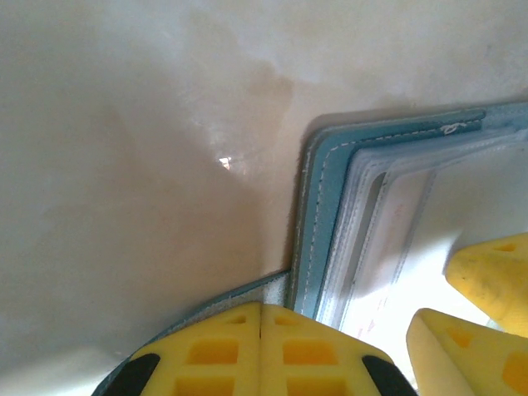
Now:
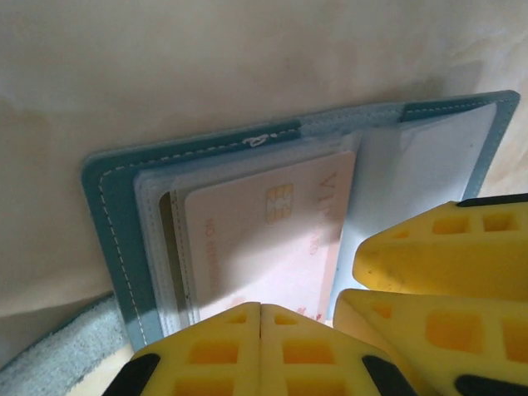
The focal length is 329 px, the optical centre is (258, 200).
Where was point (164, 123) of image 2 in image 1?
[383, 102]
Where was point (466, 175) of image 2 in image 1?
out of view
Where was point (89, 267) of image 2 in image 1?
[274, 243]
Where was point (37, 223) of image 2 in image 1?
[254, 194]
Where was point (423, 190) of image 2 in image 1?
out of view
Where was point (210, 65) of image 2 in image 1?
[440, 45]
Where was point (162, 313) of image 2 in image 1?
[325, 296]
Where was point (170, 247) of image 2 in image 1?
[361, 230]
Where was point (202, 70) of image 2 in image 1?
[432, 50]
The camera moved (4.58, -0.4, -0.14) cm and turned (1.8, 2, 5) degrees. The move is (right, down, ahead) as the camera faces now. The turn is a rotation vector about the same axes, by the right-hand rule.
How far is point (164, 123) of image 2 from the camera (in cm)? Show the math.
In image 1: (383, 102)
Lens distortion: small
Without the rotation = (383, 102) rotated by (-1.8, -2, -5) degrees = (361, 104)
Parallax in x = 361 - 164 = 197 px
Pixels from centre = 361 - 258 = 103 px
Depth = (focal length * move right - pixels from centre * move ahead) / parallax = (329 * 4.58 - 103 * (-0.14)) / 197 = (1506.82 - (-14.42)) / 197 = 1521.24 / 197 = 7.7 cm
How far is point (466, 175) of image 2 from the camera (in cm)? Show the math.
In image 1: out of view, so can't triangulate
Estimated depth: about 14.3 cm
